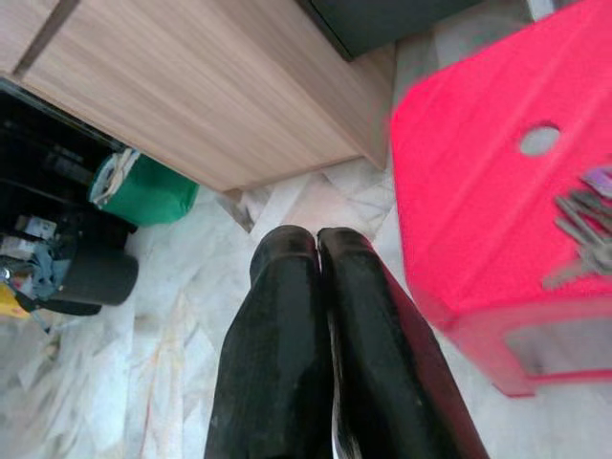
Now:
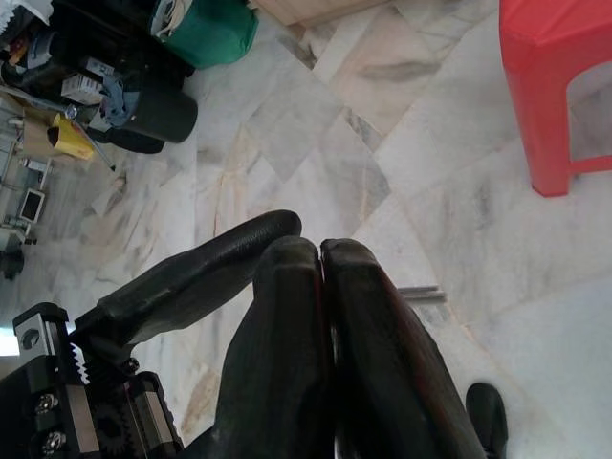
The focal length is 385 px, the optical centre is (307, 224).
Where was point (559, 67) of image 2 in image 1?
[482, 330]
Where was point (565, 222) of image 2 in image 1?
[541, 435]
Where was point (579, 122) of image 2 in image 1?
hidden
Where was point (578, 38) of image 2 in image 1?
[494, 312]
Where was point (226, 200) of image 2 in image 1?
[161, 378]
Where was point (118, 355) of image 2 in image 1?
moved
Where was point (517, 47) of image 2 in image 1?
[426, 307]
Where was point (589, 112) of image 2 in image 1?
hidden
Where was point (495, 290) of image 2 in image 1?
out of view
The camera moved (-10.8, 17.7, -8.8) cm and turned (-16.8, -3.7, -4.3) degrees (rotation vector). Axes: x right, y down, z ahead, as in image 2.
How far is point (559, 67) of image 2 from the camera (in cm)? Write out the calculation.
In image 1: (482, 330)
Lens distortion: small
With the camera's turn undone = (482, 330) rotated by (16.8, 3.7, 4.3) degrees = (501, 230)
Disparity in y = 230 - 67 = 163 px
Pixels from centre = 230 - 224 = 6 px
Depth = (focal length * move down - pixels from centre * move ahead) / disparity = (385 * 17.7 - 6 * (-8.8)) / 163 = (6814.5 - (-52.8)) / 163 = 6867.3 / 163 = 42.1 cm
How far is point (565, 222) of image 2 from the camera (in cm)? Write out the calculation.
In image 1: (541, 435)
Lens distortion: small
With the camera's turn undone = (541, 435) rotated by (16.8, 3.7, 4.3) degrees = (536, 326)
Disparity in y = 326 - 222 = 104 px
Pixels from centre = 326 - 224 = 102 px
Depth = (focal length * move down - pixels from centre * move ahead) / disparity = (385 * 17.7 - 102 * (-8.8)) / 104 = (6814.5 - (-897.6)) / 104 = 7712.1 / 104 = 74.2 cm
